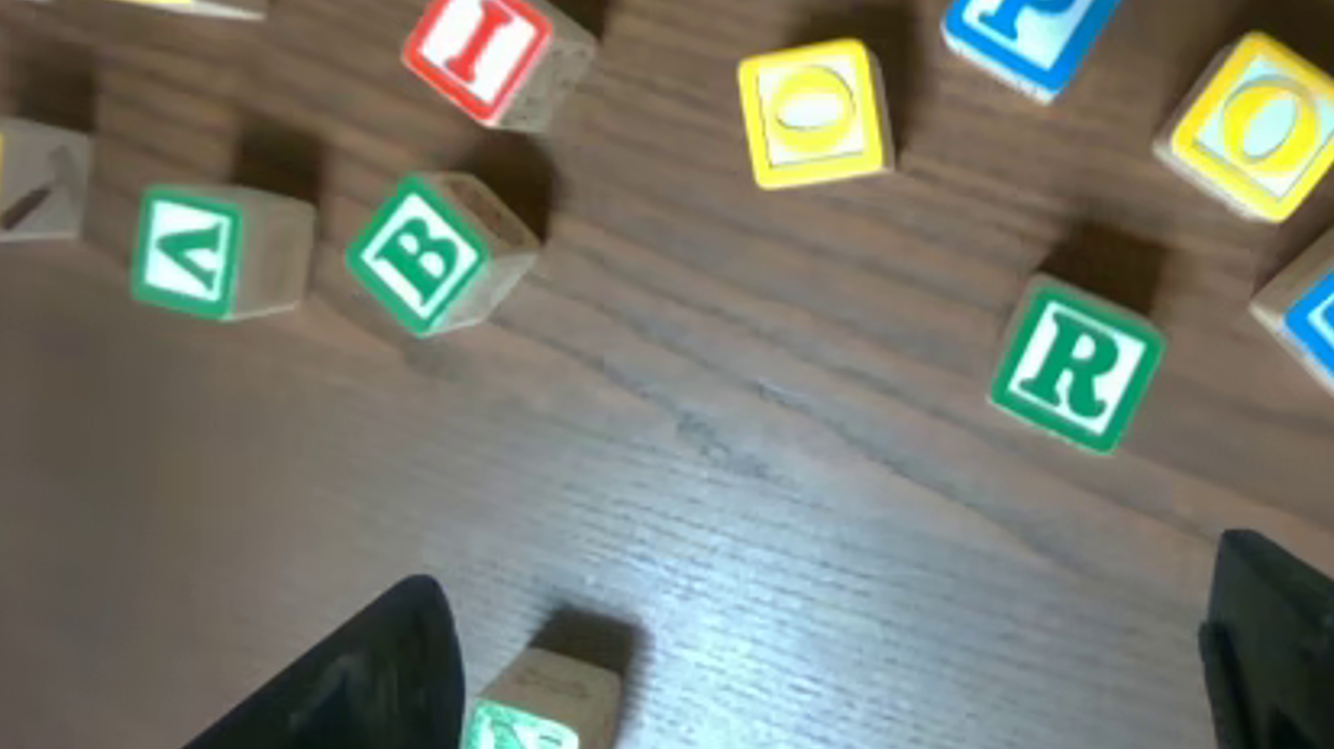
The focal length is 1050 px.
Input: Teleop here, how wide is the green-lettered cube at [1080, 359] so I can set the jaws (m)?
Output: It's about 0.033 metres across.
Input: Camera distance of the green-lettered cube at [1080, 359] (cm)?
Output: Maybe 23.0 centimetres.
